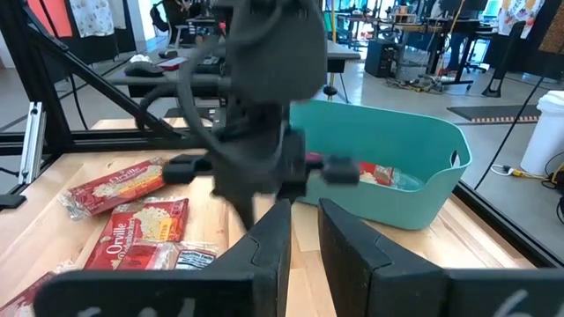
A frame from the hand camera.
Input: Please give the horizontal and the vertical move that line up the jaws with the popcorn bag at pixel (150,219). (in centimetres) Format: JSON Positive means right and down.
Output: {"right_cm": -18.7, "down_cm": 15.6}
